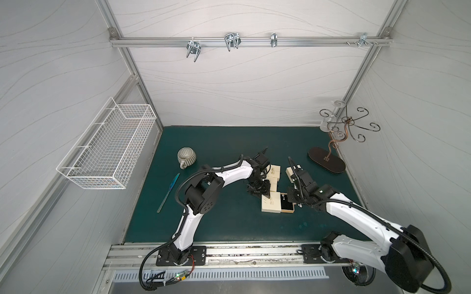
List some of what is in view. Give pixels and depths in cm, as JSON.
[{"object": "grey ribbed ceramic mug", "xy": [186, 155], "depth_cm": 107.4}, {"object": "metal jewelry tree stand", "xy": [341, 122], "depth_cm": 82.4}]
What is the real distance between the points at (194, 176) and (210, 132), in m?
0.784
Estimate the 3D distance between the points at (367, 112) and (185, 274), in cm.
105.9
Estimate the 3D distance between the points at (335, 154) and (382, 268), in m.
0.716
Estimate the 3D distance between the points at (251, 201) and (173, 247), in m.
0.393
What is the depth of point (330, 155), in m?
1.025
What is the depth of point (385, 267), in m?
0.449
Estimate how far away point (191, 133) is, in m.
1.222
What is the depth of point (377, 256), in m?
0.488
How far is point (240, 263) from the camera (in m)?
0.738
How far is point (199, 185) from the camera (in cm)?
55.2
